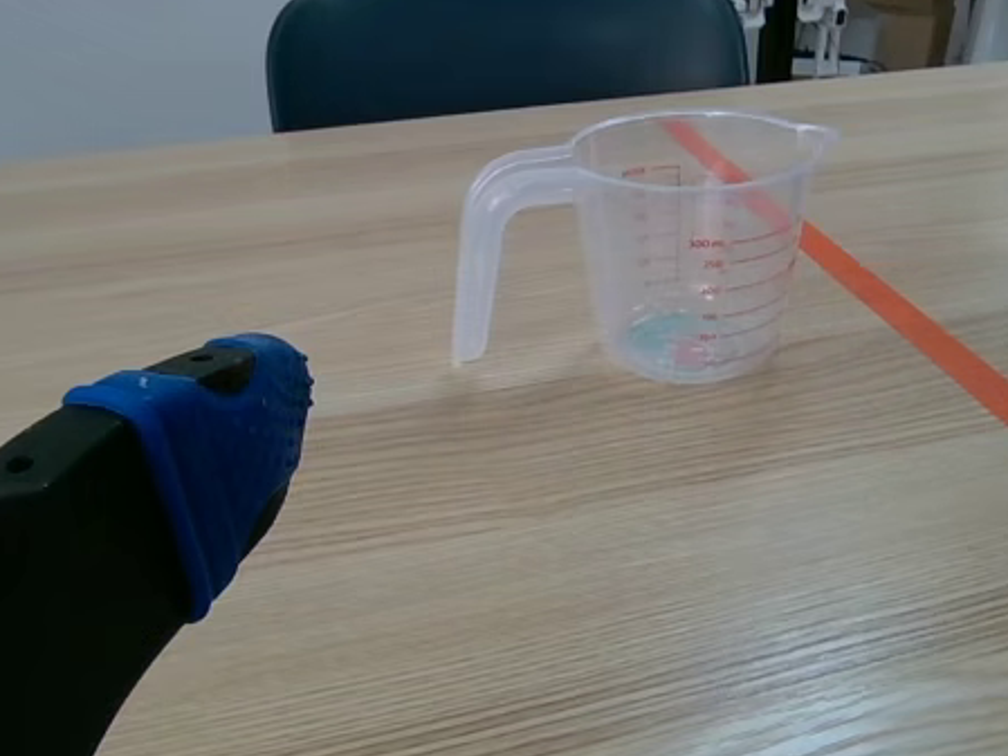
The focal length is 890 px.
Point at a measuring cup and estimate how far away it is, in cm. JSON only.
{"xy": [690, 196], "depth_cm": 28.6}
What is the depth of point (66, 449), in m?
0.076
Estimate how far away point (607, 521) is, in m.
0.281
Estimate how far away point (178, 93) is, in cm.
165.7
